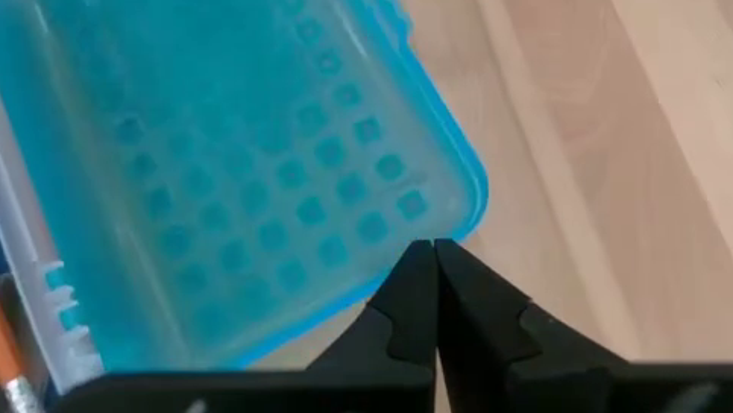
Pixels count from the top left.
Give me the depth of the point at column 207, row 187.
That's 19.4 cm.
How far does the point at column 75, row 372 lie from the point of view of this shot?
I'd estimate 15.7 cm.
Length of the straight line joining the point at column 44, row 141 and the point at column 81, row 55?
Estimated: 4.3 cm.
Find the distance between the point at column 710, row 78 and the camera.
Depth: 20.2 cm.
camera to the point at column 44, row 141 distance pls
It's 19.4 cm away.
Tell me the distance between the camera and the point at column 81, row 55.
Estimated at 21.0 cm.
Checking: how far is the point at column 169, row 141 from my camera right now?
The depth is 19.9 cm.
